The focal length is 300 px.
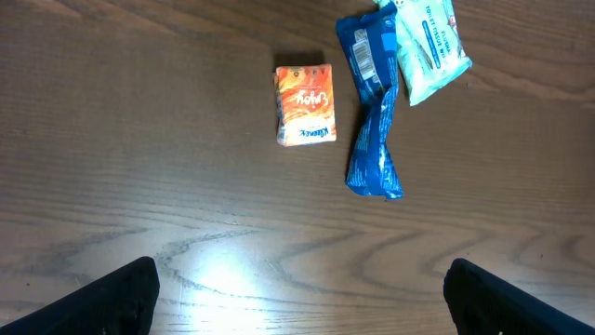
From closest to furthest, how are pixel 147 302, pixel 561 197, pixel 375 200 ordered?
1. pixel 147 302
2. pixel 375 200
3. pixel 561 197

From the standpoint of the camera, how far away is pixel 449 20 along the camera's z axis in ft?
0.959

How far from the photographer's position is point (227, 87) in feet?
0.956

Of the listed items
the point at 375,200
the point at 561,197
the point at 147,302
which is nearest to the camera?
the point at 147,302

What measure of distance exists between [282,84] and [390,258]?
0.240 metres

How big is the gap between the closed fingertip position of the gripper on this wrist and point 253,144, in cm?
22.2

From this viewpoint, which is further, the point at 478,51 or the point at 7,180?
the point at 478,51

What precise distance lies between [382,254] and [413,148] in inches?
5.15

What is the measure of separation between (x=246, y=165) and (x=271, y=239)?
84 millimetres

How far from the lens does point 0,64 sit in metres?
0.243

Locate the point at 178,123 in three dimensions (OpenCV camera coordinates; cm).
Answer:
(-11.5, -4.2, 28.4)

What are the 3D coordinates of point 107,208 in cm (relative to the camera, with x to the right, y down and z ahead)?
(-17.8, 3.7, 27.7)

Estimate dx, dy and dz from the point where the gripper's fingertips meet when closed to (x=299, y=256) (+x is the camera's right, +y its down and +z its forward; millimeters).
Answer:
(1, 63, 238)

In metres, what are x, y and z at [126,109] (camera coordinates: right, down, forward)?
(-0.156, -0.053, 0.271)

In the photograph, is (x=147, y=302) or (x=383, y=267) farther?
(x=383, y=267)

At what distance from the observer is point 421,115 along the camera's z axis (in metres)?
0.351

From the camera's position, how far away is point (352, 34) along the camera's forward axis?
0.295 meters

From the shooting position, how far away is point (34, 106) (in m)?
0.253

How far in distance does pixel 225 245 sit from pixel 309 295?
11.3 cm

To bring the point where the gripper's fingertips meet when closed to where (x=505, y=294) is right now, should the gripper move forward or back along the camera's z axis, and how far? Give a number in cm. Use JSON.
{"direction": "back", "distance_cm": 2.6}

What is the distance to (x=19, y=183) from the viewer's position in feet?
0.841

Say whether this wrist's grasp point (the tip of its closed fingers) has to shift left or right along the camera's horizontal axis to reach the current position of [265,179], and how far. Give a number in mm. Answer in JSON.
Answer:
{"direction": "left", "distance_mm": 35}

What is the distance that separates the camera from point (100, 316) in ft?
0.239

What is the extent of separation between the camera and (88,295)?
7.0cm

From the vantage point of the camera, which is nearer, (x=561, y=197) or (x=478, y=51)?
(x=478, y=51)

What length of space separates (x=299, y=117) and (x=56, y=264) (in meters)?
0.259

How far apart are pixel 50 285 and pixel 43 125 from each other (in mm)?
145
